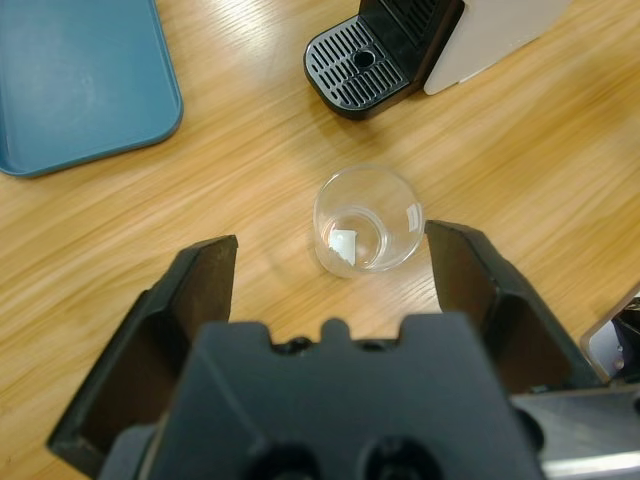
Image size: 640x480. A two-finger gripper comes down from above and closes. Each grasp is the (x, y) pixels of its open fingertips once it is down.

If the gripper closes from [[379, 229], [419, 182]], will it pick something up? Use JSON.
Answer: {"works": true}

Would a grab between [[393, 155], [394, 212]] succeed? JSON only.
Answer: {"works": false, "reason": "finger_hits_object"}

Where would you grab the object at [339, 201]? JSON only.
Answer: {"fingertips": [[322, 184], [399, 269]]}

